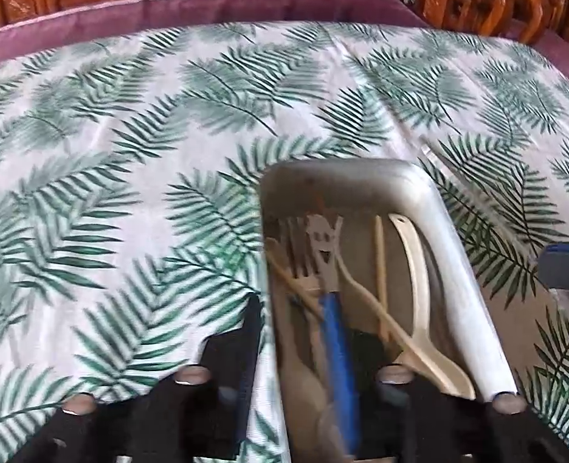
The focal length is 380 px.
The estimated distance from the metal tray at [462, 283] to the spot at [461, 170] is 171 millimetres.
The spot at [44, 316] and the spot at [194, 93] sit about 275 millimetres from each other.
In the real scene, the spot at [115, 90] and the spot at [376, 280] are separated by 352 millimetres, point to point.
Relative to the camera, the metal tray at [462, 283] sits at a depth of 206 millimetres.
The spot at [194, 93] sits 382 millimetres from the camera.
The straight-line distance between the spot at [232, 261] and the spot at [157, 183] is 102 millimetres.
